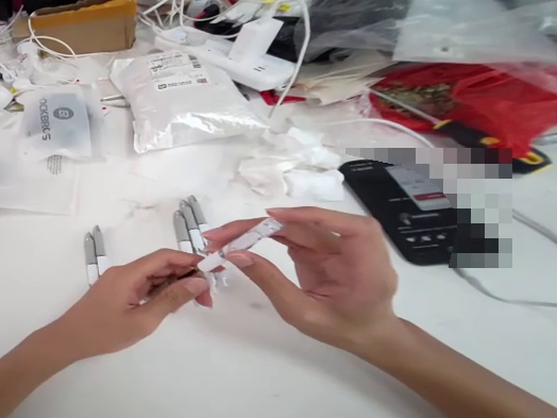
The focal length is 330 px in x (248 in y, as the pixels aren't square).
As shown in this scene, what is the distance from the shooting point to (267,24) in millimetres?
531

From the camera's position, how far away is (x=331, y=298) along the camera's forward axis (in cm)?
28.0

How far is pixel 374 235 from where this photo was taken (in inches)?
10.03

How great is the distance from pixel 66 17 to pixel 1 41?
0.657 feet

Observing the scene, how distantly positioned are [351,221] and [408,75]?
1.448 ft

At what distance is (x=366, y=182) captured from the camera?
0.509 meters

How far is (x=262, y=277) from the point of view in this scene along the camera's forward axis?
0.264m

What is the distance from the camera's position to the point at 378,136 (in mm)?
566

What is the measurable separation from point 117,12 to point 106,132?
279 mm

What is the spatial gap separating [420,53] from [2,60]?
0.668 m

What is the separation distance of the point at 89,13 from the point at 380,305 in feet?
2.056

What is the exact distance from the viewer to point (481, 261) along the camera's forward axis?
51.2 centimetres

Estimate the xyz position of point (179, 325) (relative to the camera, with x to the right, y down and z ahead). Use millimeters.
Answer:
(-78, 143, 317)

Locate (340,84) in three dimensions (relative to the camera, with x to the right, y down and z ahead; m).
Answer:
(0.072, -0.224, 0.576)

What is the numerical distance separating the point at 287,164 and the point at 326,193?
6.5cm

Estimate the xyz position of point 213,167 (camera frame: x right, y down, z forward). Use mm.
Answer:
(-72, -73, 478)

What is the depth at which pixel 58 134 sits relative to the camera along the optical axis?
39.6cm

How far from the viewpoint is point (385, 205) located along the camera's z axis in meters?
0.500
